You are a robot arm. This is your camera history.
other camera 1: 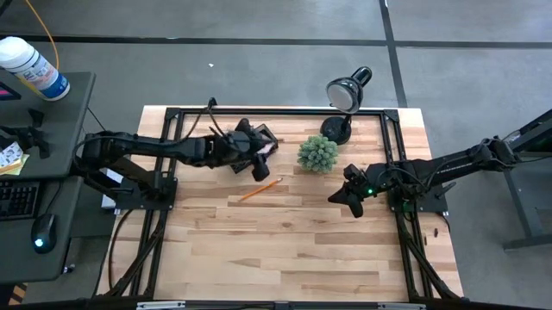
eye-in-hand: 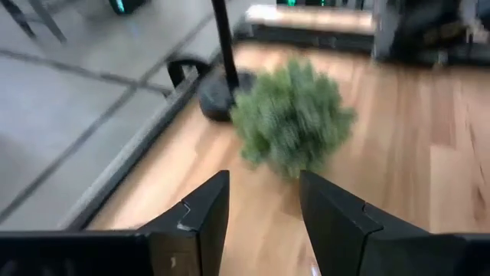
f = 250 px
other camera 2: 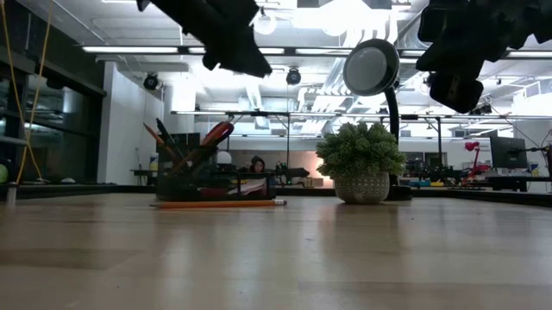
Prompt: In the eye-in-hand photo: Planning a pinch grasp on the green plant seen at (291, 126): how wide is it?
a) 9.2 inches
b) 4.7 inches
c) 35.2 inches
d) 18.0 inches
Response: b) 4.7 inches

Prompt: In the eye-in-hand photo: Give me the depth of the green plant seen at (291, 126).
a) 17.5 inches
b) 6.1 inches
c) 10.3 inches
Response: c) 10.3 inches

